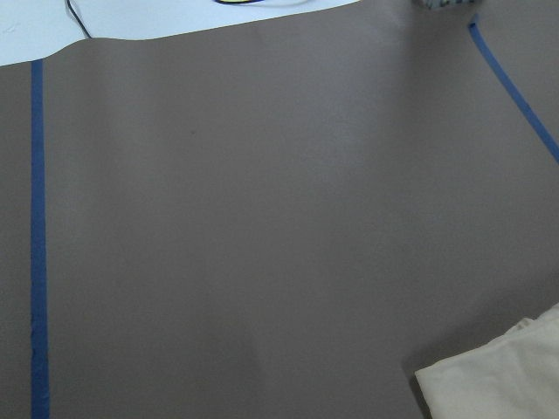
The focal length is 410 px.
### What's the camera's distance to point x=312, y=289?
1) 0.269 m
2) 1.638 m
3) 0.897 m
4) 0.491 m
1)

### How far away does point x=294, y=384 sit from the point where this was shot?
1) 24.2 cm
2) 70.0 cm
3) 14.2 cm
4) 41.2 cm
1)

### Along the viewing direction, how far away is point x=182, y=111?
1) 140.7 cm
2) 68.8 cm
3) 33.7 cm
3)

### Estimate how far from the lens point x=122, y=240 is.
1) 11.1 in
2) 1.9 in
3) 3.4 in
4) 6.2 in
1)

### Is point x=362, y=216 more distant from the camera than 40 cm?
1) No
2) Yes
1)

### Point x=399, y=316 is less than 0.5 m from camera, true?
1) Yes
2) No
1)

